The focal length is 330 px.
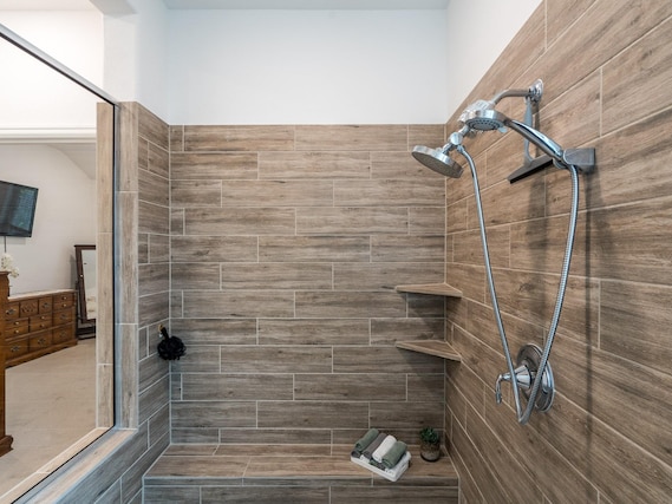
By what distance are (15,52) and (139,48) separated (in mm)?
579

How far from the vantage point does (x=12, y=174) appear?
3.51ft

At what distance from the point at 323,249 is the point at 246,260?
42 cm

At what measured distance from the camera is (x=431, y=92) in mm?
1788

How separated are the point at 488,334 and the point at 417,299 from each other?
570 mm

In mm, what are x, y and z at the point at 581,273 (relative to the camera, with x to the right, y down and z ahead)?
(557, 49, 745)

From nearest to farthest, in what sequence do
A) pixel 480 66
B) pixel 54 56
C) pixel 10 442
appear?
pixel 10 442 → pixel 480 66 → pixel 54 56

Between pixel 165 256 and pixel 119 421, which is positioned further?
pixel 165 256

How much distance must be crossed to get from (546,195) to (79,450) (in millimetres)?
1811

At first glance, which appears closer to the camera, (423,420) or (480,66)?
(480,66)

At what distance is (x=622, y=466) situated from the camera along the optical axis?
25.1 inches

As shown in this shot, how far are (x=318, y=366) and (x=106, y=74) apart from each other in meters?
1.73

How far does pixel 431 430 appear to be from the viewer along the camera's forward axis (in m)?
1.70

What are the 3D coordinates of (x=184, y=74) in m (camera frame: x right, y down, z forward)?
(-0.81, -0.95, 1.79)

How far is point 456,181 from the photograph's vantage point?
1.63m

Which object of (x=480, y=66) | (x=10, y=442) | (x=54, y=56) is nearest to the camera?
(x=10, y=442)

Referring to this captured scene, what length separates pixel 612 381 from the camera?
2.18 ft

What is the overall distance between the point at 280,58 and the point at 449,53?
0.89 metres

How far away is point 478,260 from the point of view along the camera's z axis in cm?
134

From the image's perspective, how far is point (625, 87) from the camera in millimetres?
634

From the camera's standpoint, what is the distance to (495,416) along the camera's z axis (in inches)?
46.8

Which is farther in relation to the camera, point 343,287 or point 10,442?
point 343,287

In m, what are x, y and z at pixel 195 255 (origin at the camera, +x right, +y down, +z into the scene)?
(-0.75, 0.02, 1.79)
